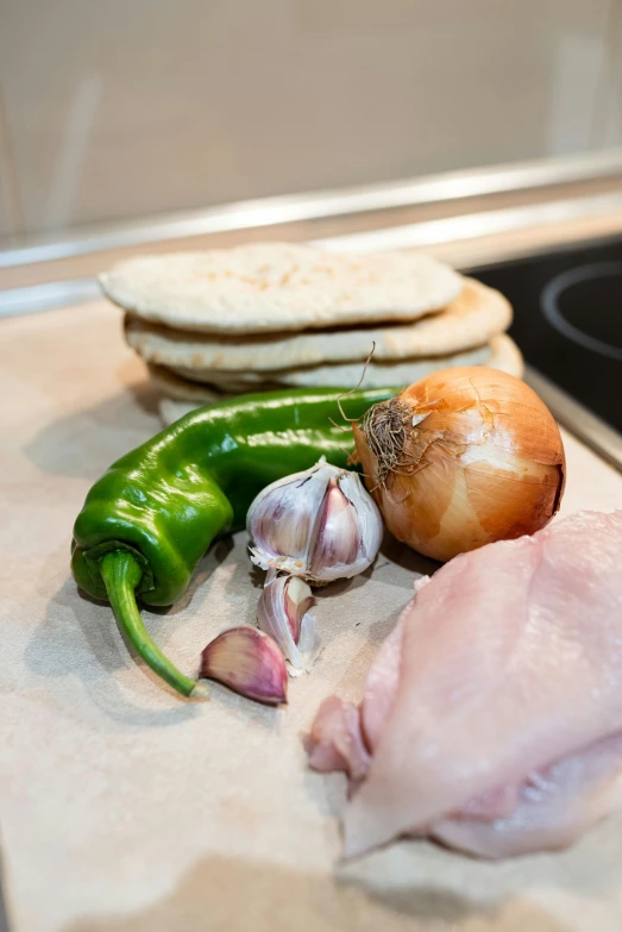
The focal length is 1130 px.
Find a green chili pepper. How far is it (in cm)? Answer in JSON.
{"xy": [198, 498], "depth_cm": 44.4}
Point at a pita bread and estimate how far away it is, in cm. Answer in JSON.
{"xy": [332, 343], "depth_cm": 50.1}
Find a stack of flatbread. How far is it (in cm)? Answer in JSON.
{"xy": [305, 318], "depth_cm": 48.8}
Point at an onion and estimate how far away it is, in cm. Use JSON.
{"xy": [462, 460], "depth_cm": 41.7}
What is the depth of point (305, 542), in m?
0.43
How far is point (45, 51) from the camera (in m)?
0.62
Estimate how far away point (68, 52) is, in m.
0.63
